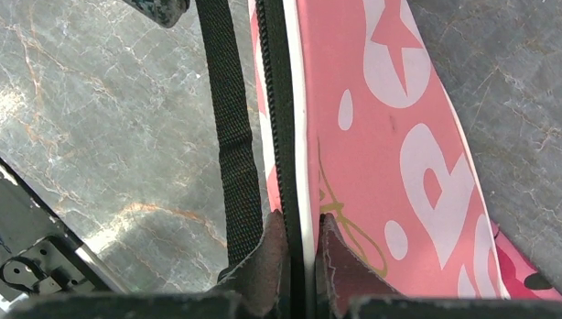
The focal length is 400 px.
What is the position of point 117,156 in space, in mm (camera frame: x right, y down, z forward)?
(-139, -2, 350)

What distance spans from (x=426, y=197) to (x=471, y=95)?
12.1 centimetres

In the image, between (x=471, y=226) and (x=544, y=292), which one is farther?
(x=544, y=292)

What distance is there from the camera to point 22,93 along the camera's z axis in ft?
1.122

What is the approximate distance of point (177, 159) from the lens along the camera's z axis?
13.52 inches

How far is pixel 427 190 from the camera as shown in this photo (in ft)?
0.720

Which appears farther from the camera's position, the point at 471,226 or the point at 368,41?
the point at 471,226

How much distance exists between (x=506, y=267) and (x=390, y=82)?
21.5cm

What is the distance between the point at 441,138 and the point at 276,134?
0.575 ft

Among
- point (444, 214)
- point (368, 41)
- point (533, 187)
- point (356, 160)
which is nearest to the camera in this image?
point (356, 160)

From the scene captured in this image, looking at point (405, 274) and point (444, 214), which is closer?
point (405, 274)

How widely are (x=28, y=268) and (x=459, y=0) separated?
44.5cm

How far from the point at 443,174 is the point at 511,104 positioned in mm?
103

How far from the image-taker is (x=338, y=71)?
166 millimetres

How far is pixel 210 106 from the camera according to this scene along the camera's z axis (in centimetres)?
32.4

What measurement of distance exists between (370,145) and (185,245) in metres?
0.246

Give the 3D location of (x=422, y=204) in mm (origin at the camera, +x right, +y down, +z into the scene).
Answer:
(77, 25, 210)

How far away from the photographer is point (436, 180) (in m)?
0.231

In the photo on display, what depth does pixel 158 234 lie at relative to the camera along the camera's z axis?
37.2 centimetres

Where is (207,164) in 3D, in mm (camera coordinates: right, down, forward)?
(-62, 5, 341)

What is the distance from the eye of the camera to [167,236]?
0.372 meters

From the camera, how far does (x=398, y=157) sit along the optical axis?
0.201 meters

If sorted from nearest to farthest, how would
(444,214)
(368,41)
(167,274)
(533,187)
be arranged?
1. (368,41)
2. (444,214)
3. (533,187)
4. (167,274)
